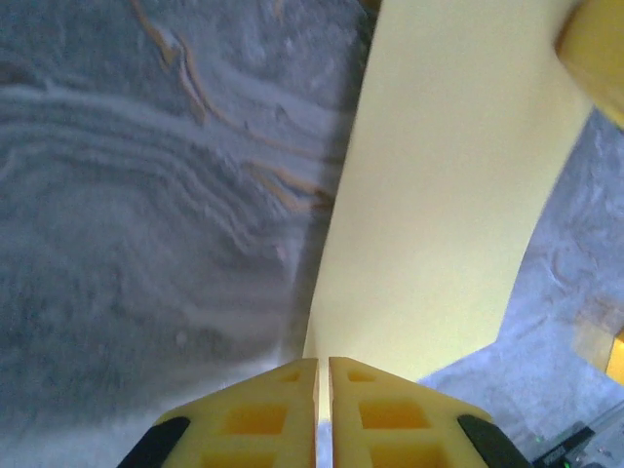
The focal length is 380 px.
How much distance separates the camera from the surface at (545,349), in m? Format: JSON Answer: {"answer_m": 0.220}
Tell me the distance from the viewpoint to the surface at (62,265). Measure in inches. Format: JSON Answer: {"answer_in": 2.4}
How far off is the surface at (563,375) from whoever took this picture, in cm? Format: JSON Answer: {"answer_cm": 27.0}
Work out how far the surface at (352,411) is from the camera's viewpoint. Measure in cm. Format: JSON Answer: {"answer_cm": 6.5}
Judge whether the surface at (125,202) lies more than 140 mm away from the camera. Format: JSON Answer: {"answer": false}
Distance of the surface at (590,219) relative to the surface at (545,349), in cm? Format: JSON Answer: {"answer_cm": 9.2}
